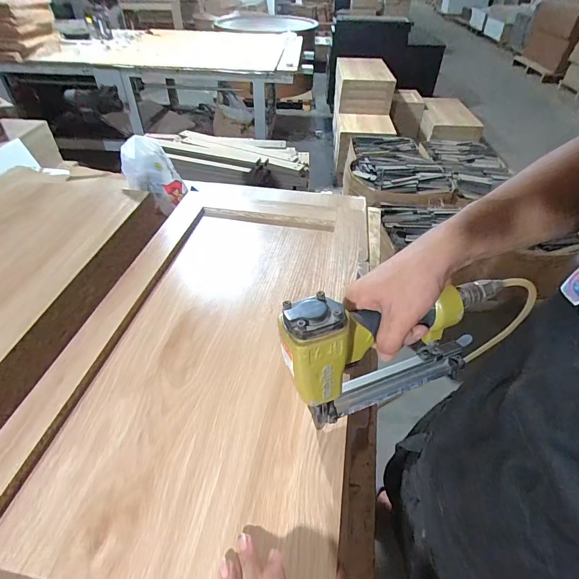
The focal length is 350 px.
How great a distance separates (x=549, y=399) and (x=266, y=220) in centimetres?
61.3

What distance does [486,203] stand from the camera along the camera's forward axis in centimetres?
35.4

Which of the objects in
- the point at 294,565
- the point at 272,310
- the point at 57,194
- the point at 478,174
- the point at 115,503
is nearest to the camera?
the point at 294,565

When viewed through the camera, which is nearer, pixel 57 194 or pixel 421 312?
pixel 421 312

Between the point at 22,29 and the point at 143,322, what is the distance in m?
2.470

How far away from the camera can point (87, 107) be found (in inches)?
91.50

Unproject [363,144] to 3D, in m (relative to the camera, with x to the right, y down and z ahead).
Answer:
(0.501, -0.978, 2.384)

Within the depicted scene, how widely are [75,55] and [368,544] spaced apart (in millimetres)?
2712

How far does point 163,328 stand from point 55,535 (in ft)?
0.902

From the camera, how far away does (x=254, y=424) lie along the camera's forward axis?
44.2 centimetres

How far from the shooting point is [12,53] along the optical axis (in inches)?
77.36

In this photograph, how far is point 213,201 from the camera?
804 mm

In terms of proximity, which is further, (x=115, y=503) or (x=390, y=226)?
(x=390, y=226)

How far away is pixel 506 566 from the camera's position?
0.276 metres

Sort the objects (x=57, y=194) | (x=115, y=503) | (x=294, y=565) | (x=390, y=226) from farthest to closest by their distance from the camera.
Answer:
(x=390, y=226) > (x=57, y=194) > (x=115, y=503) > (x=294, y=565)

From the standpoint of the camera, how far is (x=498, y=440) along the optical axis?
0.955ft

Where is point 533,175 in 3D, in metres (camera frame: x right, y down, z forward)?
(0.249, -0.116, 0.361)

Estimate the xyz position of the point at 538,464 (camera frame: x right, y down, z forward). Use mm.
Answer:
(176, 124, 251)

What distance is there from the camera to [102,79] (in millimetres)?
2228

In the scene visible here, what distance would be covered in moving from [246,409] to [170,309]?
0.222m

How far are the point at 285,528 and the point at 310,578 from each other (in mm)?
47

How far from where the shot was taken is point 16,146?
176.8 cm

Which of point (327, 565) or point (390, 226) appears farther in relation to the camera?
point (390, 226)
